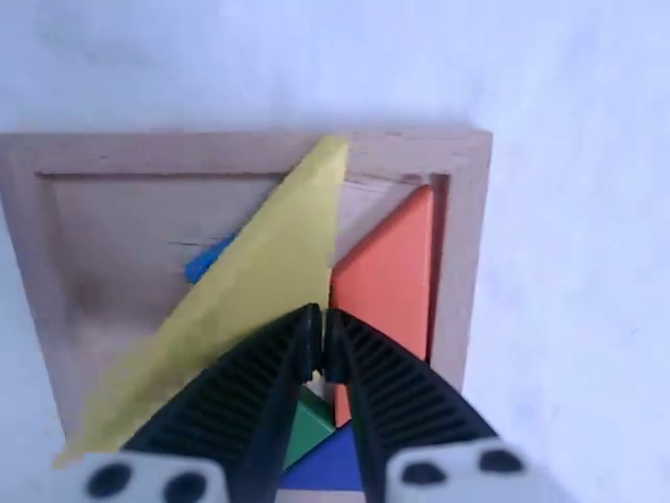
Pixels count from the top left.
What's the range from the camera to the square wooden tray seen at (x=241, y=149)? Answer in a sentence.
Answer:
The distance from the camera to the square wooden tray seen at (x=241, y=149) is 11.3 centimetres.
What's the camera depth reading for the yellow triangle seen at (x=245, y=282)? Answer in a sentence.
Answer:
The camera is separated from the yellow triangle seen at (x=245, y=282) by 12.0 centimetres.
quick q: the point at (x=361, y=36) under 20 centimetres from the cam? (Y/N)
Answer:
Y
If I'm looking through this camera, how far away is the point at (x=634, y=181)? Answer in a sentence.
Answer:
The camera sees the point at (x=634, y=181) at a depth of 12.0 centimetres.
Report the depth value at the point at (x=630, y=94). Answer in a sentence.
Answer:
The photo places the point at (x=630, y=94) at a depth of 11.3 centimetres.
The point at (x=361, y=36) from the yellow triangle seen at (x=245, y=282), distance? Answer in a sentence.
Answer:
The point at (x=361, y=36) and the yellow triangle seen at (x=245, y=282) are 6.5 centimetres apart.
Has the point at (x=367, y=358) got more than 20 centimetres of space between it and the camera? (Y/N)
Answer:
N
